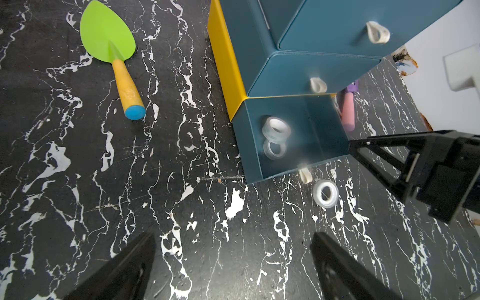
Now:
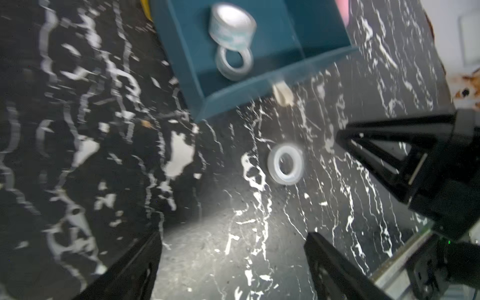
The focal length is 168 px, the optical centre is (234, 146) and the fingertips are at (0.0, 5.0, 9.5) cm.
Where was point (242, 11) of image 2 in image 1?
[284, 122]
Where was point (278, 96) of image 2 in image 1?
[302, 176]
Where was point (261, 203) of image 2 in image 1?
[284, 251]
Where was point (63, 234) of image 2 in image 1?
[168, 241]
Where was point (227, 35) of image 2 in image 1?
[274, 136]
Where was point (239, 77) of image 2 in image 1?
[277, 159]
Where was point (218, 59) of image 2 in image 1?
[265, 147]
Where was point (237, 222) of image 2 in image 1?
[267, 262]
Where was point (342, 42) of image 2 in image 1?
[346, 149]
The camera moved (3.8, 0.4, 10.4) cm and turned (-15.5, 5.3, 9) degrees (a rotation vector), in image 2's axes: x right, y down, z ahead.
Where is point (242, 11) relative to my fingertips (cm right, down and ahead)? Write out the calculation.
In image 1: (284, 122)
Lens distortion: small, but non-square pixels can throw off triangulation
Depth ≈ 17.9 cm
Right of the camera ≈ 0.8 cm
Down from the camera ≈ -13.5 cm
Offset = (right, down, depth) − fingertips = (0.8, -13.5, 17.9) − (0.0, 5.0, 9.5) = (0.8, -18.5, 8.4) cm
If I closed now, would that point be between the fingertips? no
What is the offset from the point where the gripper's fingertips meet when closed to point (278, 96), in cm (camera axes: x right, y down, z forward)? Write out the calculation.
In image 1: (302, 176)
Lens distortion: small, but non-square pixels can throw off triangulation
Depth ≈ 17.4 cm
Right of the camera ≈ 4.6 cm
Down from the camera ≈ -4.8 cm
Offset = (right, down, depth) − fingertips = (4.6, -4.8, 17.4) − (0.0, 5.0, 9.5) = (4.6, -9.8, 7.9) cm
If I closed now, would that point be between the fingertips? no
